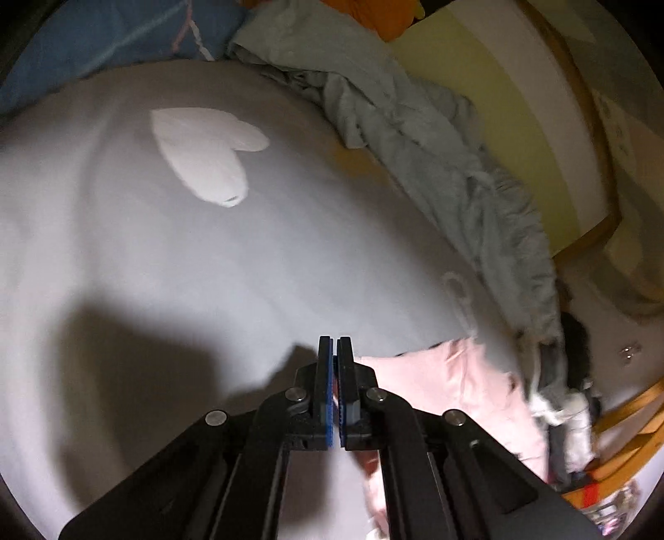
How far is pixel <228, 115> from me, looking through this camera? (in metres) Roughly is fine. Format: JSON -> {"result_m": 0.21}
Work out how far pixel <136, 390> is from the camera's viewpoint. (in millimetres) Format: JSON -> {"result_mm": 76}
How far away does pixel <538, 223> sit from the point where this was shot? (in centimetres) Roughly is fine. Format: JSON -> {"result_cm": 74}
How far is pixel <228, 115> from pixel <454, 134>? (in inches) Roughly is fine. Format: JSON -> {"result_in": 20}
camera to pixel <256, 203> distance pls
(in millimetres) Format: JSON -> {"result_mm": 181}
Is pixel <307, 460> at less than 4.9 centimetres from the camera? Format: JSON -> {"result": false}
